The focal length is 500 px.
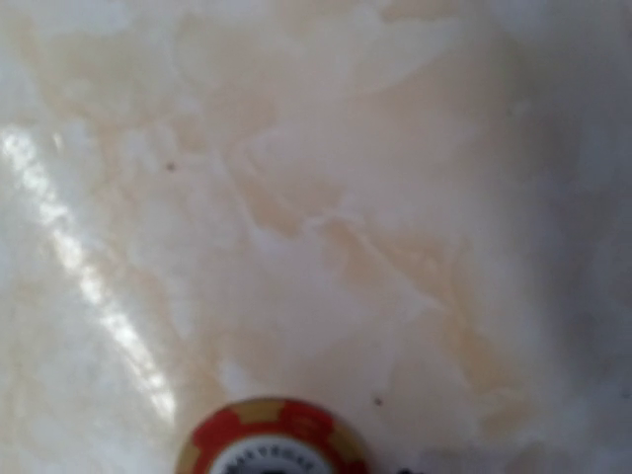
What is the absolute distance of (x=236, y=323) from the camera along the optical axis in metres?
0.09

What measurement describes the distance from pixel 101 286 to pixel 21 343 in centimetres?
2.2

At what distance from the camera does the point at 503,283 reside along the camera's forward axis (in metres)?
0.09

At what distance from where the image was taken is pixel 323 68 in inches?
3.45

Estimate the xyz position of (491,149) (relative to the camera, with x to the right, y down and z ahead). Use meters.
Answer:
(0.033, -0.016, 0.090)

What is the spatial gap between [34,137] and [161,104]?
0.03 meters

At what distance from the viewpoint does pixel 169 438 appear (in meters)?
0.10

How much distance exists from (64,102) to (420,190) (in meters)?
0.07

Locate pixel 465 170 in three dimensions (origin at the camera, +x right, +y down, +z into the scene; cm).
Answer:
(2.9, -1.2, 9.0)

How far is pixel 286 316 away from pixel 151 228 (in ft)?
0.10

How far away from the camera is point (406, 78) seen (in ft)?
0.29

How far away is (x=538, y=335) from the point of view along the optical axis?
0.311ft

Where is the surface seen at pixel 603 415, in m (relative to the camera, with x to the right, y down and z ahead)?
(0.064, 0.039, 0.097)

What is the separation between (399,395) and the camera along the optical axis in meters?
0.10

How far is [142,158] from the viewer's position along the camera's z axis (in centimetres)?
8.9

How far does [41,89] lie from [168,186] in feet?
0.10

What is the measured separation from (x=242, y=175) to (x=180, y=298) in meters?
0.03

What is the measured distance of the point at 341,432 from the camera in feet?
0.31
